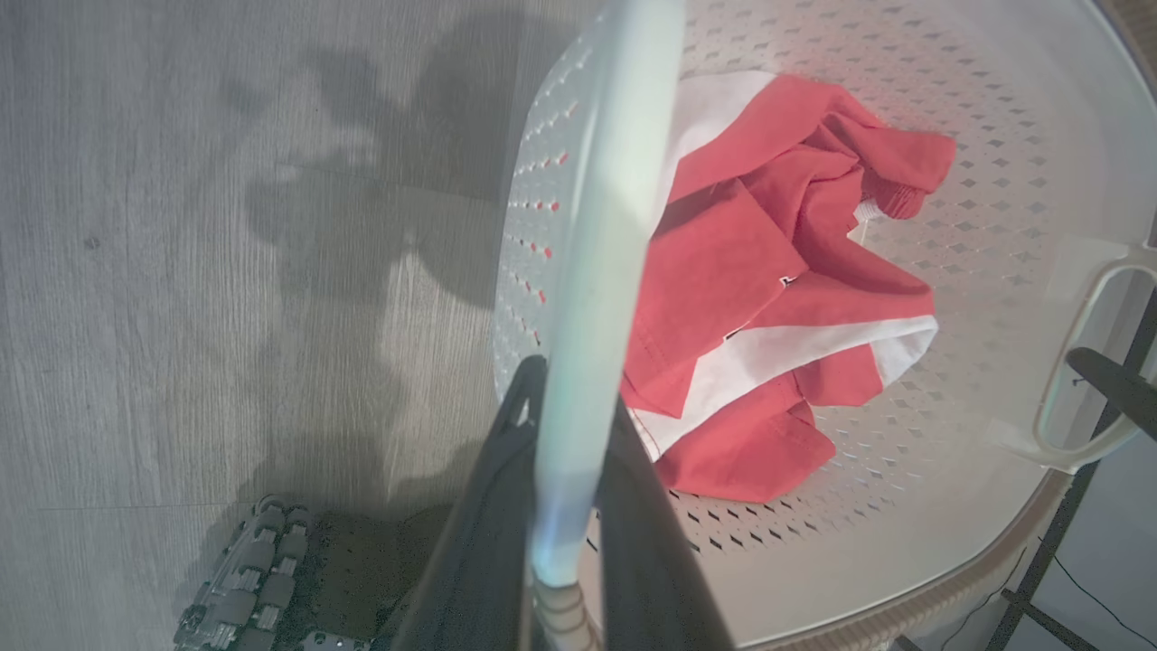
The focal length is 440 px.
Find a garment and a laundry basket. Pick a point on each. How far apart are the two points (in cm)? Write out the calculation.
Garment: pixel (785, 322), depth ≈ 19.0 cm
Laundry basket: pixel (1006, 73), depth ≈ 17.8 cm
Gap across the image ≈ 14.2 cm
Depth gap = 19.0 - 17.8 = 1.2 cm
Distance = √(gap across the image² + depth gap²) = √(14.2² + 1.2²) = 14.3 cm
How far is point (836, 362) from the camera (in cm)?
20.5
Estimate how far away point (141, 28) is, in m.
0.293
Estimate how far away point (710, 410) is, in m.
0.202
